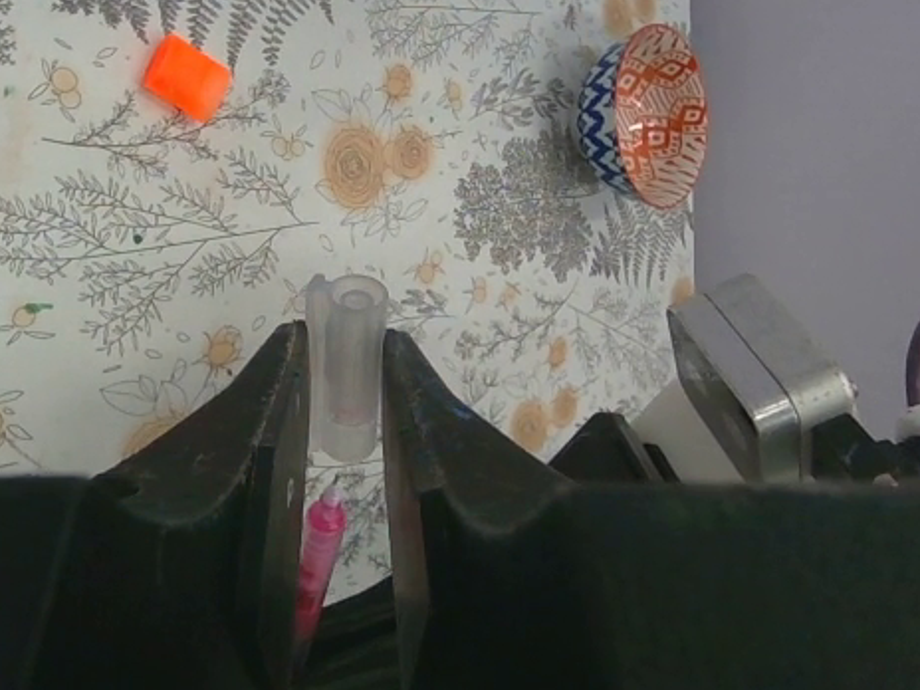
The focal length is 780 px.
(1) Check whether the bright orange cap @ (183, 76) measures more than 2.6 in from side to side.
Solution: nope
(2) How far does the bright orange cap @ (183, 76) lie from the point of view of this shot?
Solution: 32.3 cm
